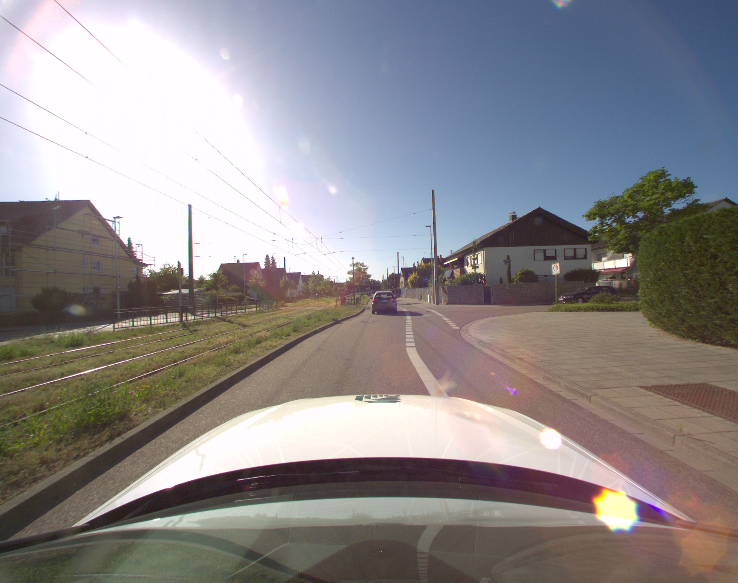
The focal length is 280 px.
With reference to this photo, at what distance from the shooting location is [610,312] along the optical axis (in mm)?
12731

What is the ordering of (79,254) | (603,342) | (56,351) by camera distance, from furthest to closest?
(79,254), (56,351), (603,342)

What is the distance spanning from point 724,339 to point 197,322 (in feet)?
64.6

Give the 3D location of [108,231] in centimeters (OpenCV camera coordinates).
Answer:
(-2956, -638, 3073)

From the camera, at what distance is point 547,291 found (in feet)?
81.0

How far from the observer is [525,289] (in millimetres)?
24643

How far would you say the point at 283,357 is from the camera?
21.3 ft

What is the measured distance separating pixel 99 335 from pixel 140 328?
2.74 m

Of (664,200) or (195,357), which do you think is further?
(664,200)

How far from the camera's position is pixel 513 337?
8.25 metres

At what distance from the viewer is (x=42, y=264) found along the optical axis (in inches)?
963

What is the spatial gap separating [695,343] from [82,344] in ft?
55.9

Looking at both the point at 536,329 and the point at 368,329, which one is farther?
the point at 368,329

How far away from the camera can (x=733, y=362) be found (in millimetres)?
4629

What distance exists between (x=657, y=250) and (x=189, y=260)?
114 feet

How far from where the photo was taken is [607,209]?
1408cm

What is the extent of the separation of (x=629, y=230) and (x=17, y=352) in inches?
923

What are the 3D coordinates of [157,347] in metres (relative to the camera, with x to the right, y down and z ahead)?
(-6.42, 1.68, 8.17)

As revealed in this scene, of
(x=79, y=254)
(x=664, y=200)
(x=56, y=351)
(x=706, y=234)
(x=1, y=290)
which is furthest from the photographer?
(x=79, y=254)

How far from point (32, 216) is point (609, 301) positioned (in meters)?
46.0

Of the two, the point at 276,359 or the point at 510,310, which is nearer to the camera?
the point at 276,359

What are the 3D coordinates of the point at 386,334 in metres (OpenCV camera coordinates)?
(0.42, 1.54, 9.58)

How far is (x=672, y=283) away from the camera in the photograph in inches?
245
